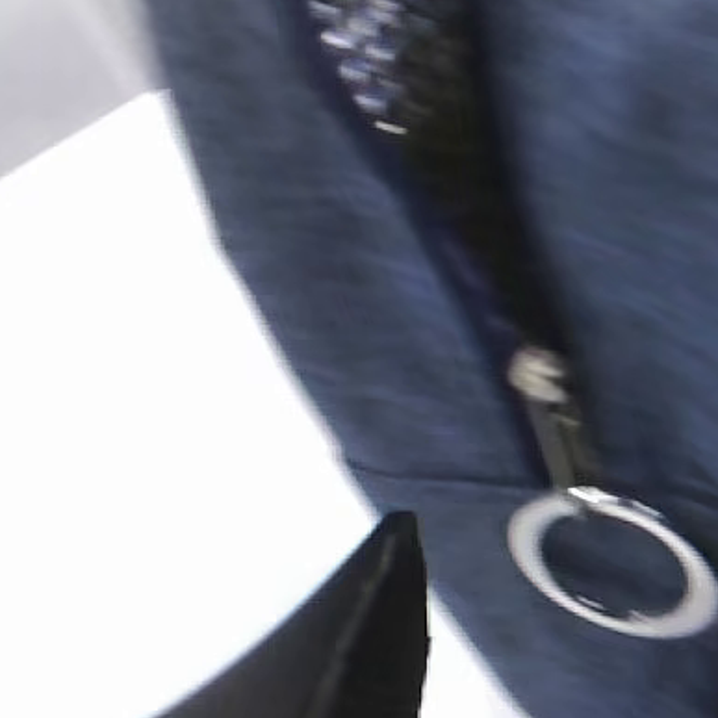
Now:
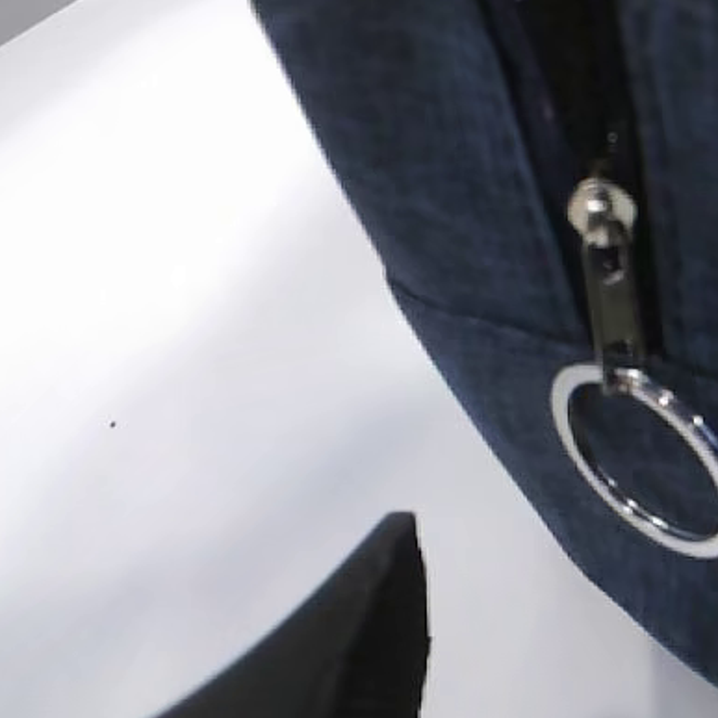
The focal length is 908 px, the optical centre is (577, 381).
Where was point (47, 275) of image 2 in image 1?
[9, 423]
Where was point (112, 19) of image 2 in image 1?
[78, 172]
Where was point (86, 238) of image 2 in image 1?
[49, 385]
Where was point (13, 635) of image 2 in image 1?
out of view
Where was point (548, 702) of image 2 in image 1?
out of view
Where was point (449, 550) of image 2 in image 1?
hidden
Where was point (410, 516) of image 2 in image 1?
on the gripper
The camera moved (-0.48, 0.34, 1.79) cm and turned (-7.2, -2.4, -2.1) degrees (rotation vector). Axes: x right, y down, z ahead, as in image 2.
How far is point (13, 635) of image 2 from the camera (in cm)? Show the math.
In image 1: out of view, so can't triangulate
Depth by eye ≈ 24.4 cm
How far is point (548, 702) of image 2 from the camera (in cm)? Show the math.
In image 1: out of view, so can't triangulate
Depth by eye ≈ 18.8 cm
